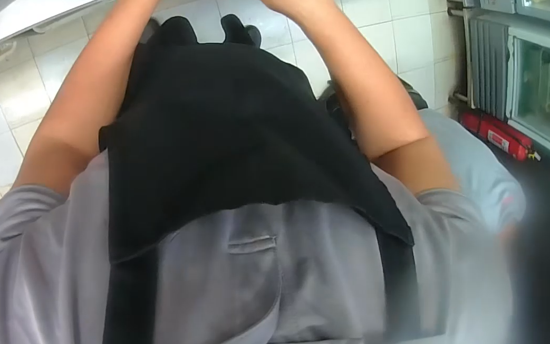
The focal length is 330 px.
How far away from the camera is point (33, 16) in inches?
17.77

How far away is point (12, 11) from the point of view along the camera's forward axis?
43.0 centimetres

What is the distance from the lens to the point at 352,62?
1.145ft

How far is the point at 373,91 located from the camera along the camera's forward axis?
364 mm

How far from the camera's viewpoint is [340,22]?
13.24 inches

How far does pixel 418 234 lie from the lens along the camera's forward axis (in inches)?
8.85

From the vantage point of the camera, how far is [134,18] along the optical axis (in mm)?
360

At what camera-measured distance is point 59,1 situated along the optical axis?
0.450 metres

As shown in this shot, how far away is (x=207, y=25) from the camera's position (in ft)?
4.077
